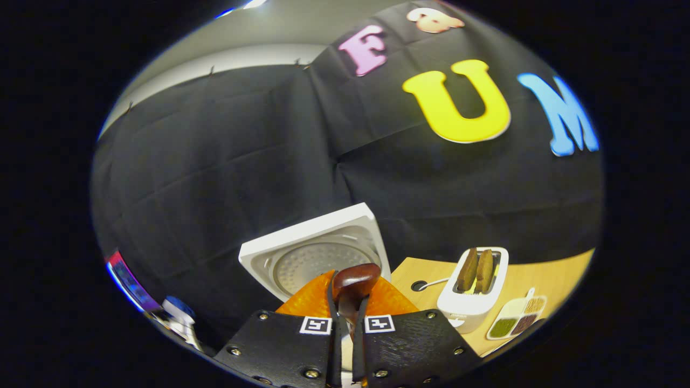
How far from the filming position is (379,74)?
18.77 inches

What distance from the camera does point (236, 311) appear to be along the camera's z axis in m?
0.508

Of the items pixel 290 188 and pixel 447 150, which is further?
pixel 290 188

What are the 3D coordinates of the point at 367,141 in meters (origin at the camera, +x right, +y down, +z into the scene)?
(0.077, -0.225, 0.591)

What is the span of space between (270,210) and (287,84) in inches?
26.34

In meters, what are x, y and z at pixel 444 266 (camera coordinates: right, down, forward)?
(0.323, 0.259, 0.461)

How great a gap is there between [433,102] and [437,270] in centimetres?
59.4

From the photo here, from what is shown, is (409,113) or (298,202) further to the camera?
(298,202)

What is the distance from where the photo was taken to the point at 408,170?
0.531 m

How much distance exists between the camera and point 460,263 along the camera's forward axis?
0.929 ft

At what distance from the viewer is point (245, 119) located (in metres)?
0.613

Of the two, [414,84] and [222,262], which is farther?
[222,262]

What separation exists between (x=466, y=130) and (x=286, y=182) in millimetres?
701

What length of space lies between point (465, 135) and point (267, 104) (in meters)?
0.836

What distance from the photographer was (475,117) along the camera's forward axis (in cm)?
32.3

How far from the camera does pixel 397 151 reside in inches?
21.24

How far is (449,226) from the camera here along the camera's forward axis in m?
0.476
